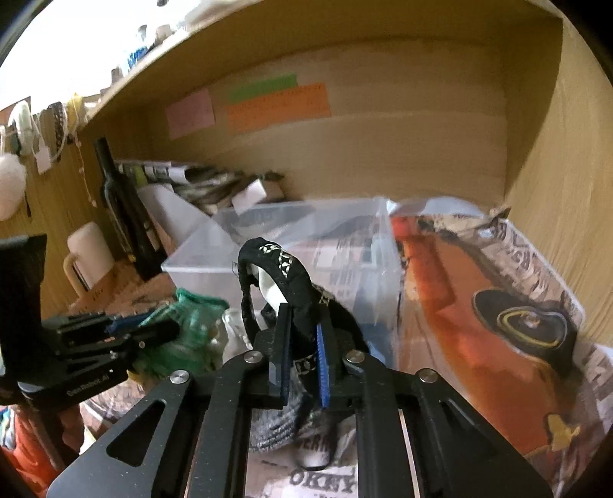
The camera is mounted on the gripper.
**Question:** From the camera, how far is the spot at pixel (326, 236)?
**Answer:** The spot at pixel (326, 236) sits about 37.9 cm away.

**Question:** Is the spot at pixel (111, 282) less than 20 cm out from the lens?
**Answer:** no

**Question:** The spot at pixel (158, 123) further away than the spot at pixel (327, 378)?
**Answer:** yes

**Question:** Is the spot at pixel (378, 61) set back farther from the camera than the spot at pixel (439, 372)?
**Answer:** yes

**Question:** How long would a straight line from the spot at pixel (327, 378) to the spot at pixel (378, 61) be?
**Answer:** 40.8 cm

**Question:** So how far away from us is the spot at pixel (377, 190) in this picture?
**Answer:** 39.0 cm or so.

